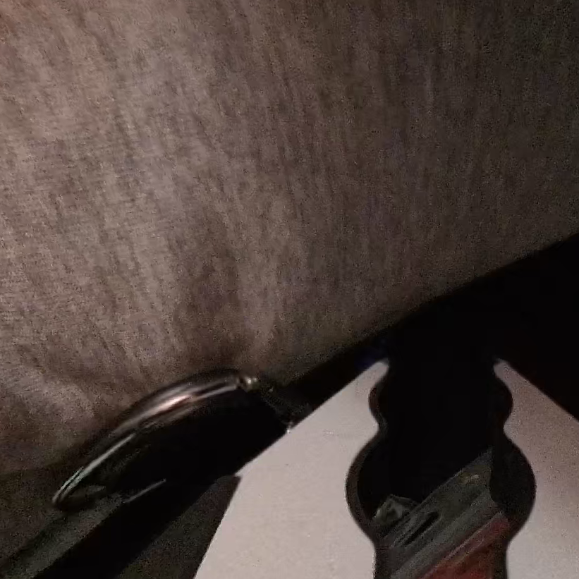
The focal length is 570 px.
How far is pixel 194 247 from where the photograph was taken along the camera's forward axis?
0.11 meters

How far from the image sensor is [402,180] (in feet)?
0.38

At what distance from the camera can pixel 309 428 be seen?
4.12 inches

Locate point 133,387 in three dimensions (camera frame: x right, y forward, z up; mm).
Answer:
(-29, 122, -20)

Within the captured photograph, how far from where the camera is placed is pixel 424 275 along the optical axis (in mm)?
133

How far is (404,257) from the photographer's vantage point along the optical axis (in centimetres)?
12.7

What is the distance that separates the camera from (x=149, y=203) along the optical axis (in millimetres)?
109

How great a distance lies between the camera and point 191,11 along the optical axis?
0.327 ft

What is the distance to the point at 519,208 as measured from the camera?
0.13m

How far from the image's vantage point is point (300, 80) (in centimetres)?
10.3
